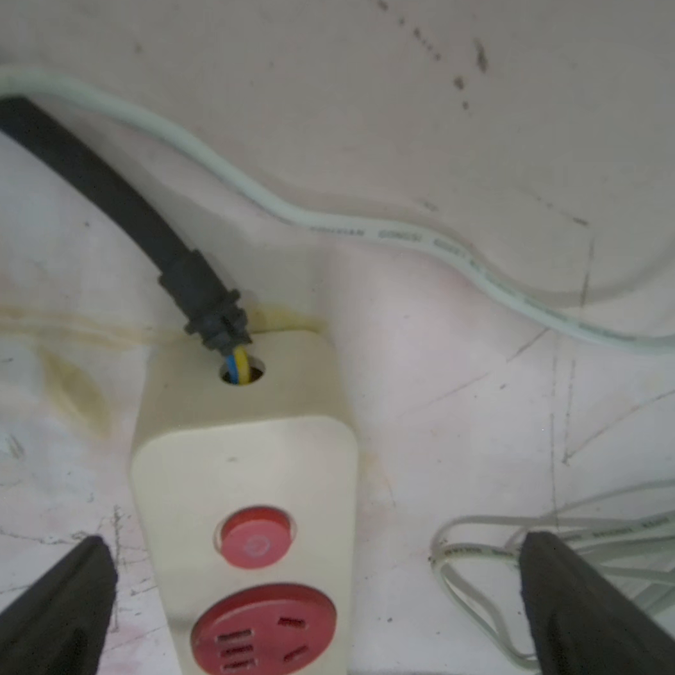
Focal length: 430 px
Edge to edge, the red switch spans 16 millimetres.
